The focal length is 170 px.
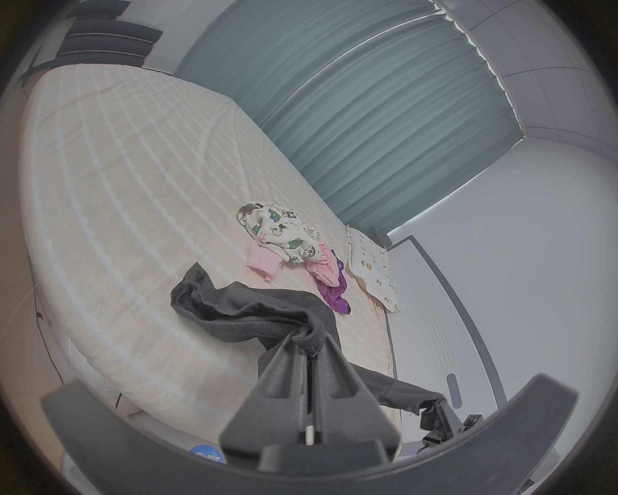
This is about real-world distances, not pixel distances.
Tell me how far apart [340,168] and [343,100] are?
652mm

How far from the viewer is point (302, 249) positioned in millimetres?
494

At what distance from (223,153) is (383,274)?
109.1 cm

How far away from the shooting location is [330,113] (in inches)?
50.11

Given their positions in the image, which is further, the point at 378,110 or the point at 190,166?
the point at 378,110

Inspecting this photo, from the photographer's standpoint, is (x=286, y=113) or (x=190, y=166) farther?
(x=286, y=113)

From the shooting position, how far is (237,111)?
98.1 centimetres

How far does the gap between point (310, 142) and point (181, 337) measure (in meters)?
1.698

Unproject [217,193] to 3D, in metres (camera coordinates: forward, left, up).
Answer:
(0.434, 0.261, 0.154)

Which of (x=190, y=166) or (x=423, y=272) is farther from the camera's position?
(x=423, y=272)

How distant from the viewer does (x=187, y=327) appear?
21.8 cm

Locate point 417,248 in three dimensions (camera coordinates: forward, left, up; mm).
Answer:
(1196, -882, -14)

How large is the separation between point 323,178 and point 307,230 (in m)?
1.278

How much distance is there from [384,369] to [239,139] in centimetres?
132.6

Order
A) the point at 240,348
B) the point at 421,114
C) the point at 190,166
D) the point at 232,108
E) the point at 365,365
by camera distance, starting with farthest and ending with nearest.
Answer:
the point at 421,114 → the point at 232,108 → the point at 365,365 → the point at 190,166 → the point at 240,348

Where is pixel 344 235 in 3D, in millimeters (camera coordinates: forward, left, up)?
(1230, -269, 88)

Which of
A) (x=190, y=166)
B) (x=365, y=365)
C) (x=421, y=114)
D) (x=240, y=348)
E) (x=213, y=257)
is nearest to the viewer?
(x=240, y=348)

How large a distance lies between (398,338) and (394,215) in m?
1.297

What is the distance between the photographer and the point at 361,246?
44.98 inches

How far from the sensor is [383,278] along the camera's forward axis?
0.964 metres

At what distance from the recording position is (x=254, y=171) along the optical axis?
26.60 inches

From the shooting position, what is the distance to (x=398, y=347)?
73.2 centimetres

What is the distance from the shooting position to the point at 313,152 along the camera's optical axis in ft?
4.877
